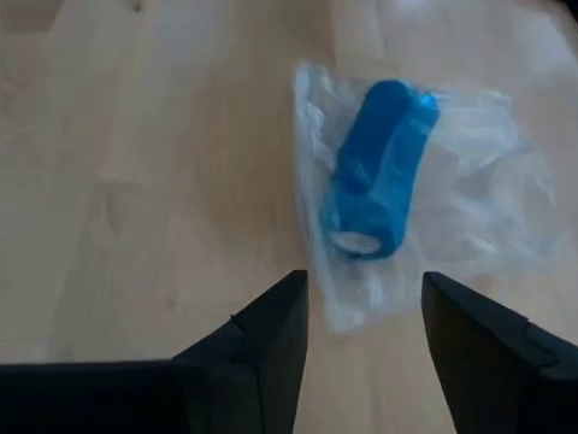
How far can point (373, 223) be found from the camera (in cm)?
17.8

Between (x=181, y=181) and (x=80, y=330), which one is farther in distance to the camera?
(x=181, y=181)

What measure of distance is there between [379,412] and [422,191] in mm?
135

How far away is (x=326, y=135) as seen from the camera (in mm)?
244

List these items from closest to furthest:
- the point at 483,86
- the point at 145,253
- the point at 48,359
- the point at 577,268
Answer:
the point at 48,359 → the point at 145,253 → the point at 577,268 → the point at 483,86

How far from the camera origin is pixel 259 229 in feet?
0.656

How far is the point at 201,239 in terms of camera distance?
0.190 m

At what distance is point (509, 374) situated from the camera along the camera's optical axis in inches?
2.35

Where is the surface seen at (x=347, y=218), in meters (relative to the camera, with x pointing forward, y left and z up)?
(0.182, -0.028, -0.001)

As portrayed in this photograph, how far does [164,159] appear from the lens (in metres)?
0.207

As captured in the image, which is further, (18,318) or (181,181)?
(181,181)

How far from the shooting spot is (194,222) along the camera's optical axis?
0.634 feet

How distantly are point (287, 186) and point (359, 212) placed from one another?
0.173 ft

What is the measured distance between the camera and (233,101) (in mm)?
240

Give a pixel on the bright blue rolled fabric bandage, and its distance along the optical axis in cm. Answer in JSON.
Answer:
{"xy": [376, 170], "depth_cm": 18.5}

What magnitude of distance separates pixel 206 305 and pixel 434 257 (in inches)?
5.05

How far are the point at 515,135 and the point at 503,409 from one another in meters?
0.299

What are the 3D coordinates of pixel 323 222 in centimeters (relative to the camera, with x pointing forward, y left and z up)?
(20.7, -1.9, -0.3)
